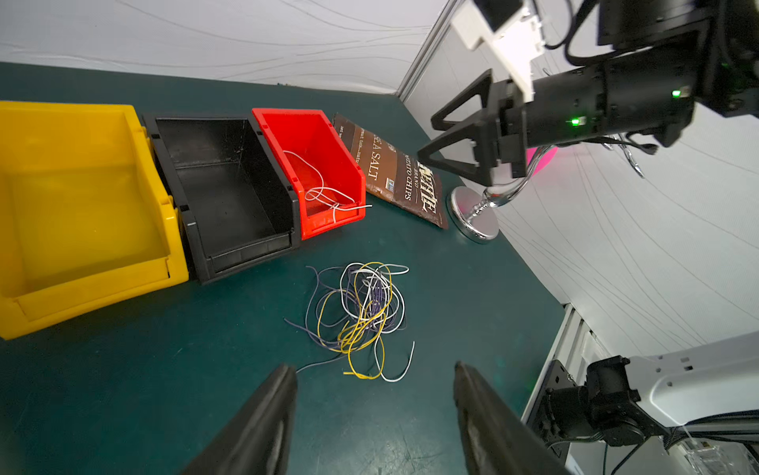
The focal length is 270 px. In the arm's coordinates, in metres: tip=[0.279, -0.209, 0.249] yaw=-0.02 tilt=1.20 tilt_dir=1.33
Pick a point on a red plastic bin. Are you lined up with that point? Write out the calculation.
Red plastic bin: at (296, 131)
Spot straight below the gripper: (258, 428)
Offset right in the image ≈ -0.043 m (as if seen from straight overhead; perspective puts the point's pixel right of the landing spot)
Offset up in the image ≈ 0.365 m
Image right, in the arm's axes = (cos(yaw), sin(yaw)) = (cos(-0.02), sin(-0.02)) = (1.000, -0.020)
Image up, in the arm's axes = (-sin(yaw), cos(yaw)) = (0.020, 1.000)
Move = offset right × image right + offset up × image up = -0.043 × (1.000, -0.020) + 0.365 × (0.020, 1.000) = (-0.036, 0.366) m
New position = tip + move = (0.279, -0.209) + (-0.036, 0.366) = (0.243, 0.157) m
Distance to move = √((-0.036)² + 0.366²) = 0.368 m
Lined up (within 0.02 m)? 0.368 ≥ 0.02, so no
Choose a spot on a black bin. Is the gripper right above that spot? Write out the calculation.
Black bin: at (225, 180)
Spot straight below the gripper: (258, 428)
Offset right in the image ≈ -0.113 m
Offset up in the image ≈ 0.265 m
Image right, in the arm's axes = (cos(yaw), sin(yaw)) = (cos(-0.02), sin(-0.02)) = (1.000, -0.020)
Image up, in the arm's axes = (-sin(yaw), cos(yaw)) = (0.020, 1.000)
Move = offset right × image right + offset up × image up = -0.113 × (1.000, -0.020) + 0.265 × (0.020, 1.000) = (-0.108, 0.267) m
New position = tip + move = (0.279, -0.209) + (-0.108, 0.267) = (0.171, 0.058) m
Distance to move = √((-0.108)² + 0.267²) = 0.288 m
Lined up (within 0.02 m)? 0.288 ≥ 0.02, so no
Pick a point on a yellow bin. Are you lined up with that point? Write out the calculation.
Yellow bin: at (91, 243)
Spot straight below the gripper: (258, 428)
Offset right in the image ≈ -0.198 m
Offset up in the image ≈ 0.137 m
Image right, in the arm's axes = (cos(yaw), sin(yaw)) = (cos(-0.02), sin(-0.02)) = (1.000, -0.020)
Image up, in the arm's axes = (-sin(yaw), cos(yaw)) = (0.020, 1.000)
Move = offset right × image right + offset up × image up = -0.198 × (1.000, -0.020) + 0.137 × (0.020, 1.000) = (-0.195, 0.141) m
New position = tip + move = (0.279, -0.209) + (-0.195, 0.141) = (0.084, -0.068) m
Distance to move = √((-0.195)² + 0.141²) = 0.241 m
Lined up (within 0.02 m)? 0.241 ≥ 0.02, so no
